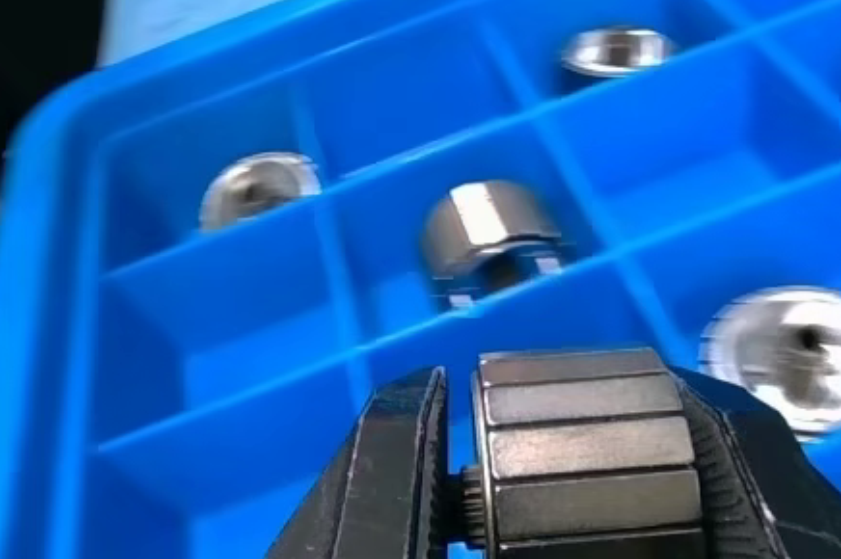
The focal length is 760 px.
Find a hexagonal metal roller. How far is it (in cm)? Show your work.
Position in the image: (596, 492)
Edges: (465, 512), (699, 488)
Span in the image = √((699 - 465)² + (512 - 488)²) = 235 px
Physical span ≈ 2.5 cm
Depth = focal length · physical span / span in the image = 760 · 2.5 / 235 = 8.1 cm
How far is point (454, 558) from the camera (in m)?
0.110
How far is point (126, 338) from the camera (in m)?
0.162
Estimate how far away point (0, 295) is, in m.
0.147
